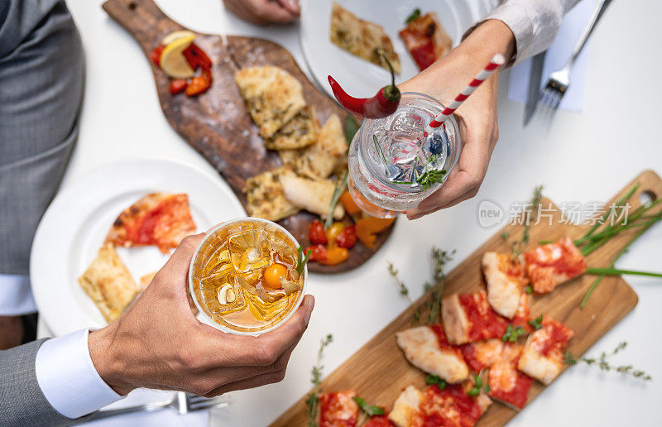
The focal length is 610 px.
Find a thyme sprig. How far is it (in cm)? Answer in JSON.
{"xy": [606, 364], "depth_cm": 70.1}
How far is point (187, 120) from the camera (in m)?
0.674
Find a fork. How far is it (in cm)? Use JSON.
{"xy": [171, 403], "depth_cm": 61.5}
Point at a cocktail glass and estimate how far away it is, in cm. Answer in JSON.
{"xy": [401, 156], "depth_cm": 51.0}
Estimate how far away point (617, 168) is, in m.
0.730
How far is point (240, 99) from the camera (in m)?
0.682
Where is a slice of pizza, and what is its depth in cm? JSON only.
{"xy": [154, 223], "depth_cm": 63.8}
